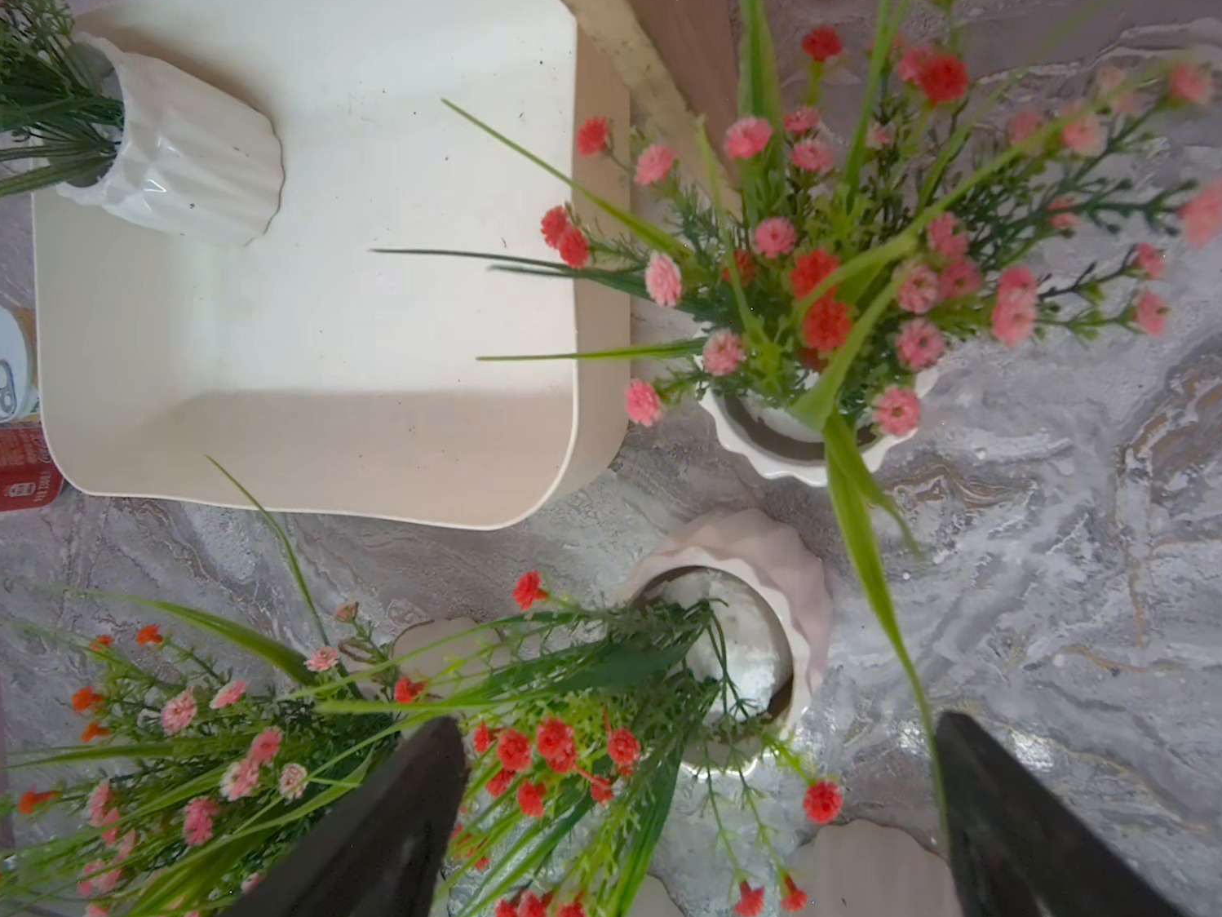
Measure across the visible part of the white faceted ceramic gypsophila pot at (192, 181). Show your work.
Actual span ≈ 8.5 cm
Edge pixels: (140, 224), (193, 77)
Apparent span = √((193 - 140)² + (224 - 77)²) = 156 px
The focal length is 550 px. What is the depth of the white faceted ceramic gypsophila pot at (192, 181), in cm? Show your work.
Distance from the camera = focal length · actual span / apparent span = 550 · 8.5 / 156 = 30.0 cm
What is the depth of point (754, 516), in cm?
26.0
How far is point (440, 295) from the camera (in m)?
0.33
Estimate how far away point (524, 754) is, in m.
0.14
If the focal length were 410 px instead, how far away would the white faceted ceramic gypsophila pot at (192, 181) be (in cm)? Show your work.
Distance from the camera = focal length · actual span / apparent span = 410 · 8.5 / 156 = 22.3 cm
